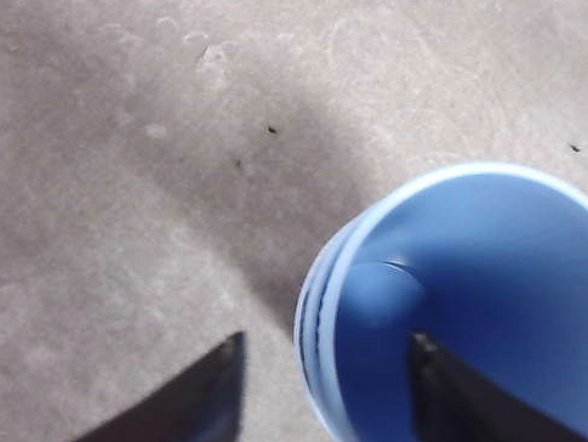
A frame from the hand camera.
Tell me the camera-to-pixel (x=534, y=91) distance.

~0.299 metres.

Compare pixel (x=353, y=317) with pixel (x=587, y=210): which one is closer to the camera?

Pixel (x=587, y=210).

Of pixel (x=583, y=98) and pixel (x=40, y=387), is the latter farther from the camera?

No.

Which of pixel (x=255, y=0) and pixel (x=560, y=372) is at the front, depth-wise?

Pixel (x=560, y=372).

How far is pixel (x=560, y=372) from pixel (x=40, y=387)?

~0.211 metres.

